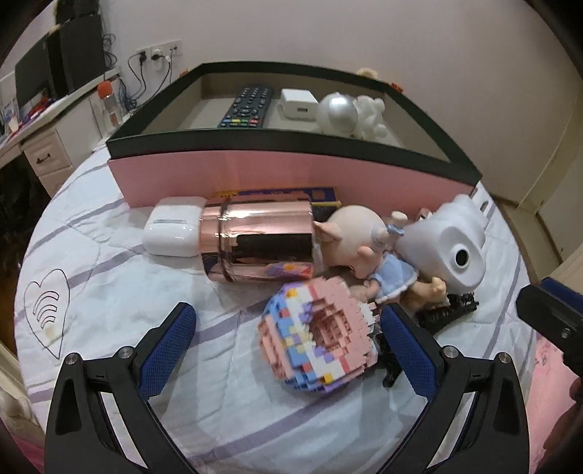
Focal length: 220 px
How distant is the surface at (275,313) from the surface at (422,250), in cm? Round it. roughly 8 cm
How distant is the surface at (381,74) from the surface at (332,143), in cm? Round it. roughly 115 cm
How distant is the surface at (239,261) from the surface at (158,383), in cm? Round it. roughly 6 cm
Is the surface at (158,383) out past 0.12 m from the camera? No.
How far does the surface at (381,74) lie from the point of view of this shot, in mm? The surface at (381,74) sits about 830 mm away.
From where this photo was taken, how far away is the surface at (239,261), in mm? 97 mm or so.
